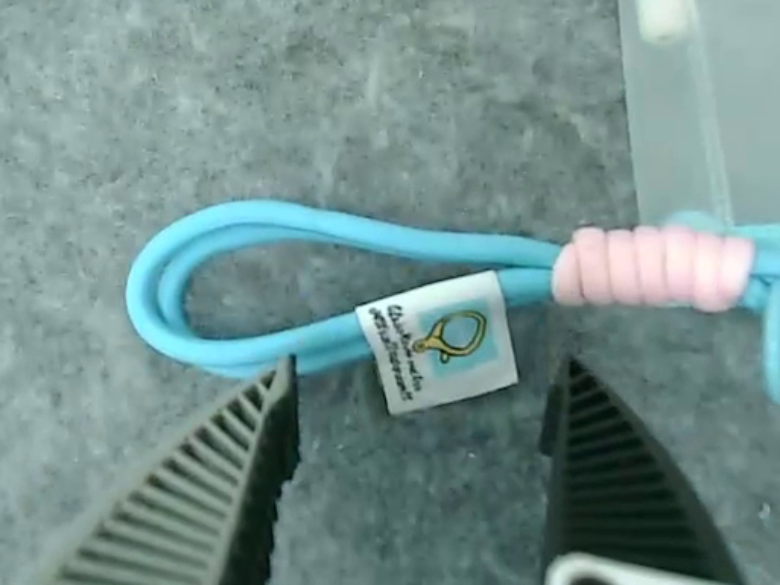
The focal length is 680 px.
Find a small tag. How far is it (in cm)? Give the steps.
Location: (440, 339)
Endpoints: (378, 361), (506, 324)
Size in the image = √((506 - 378)² + (361 - 324)²) = 133 px
Actual size ≈ 2.8 cm
Distance = focal length · actual size / size in the image = 680 · 2.8 / 133 = 14.3 cm
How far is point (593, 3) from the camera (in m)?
0.165
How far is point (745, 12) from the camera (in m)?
0.159
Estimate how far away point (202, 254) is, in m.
0.154
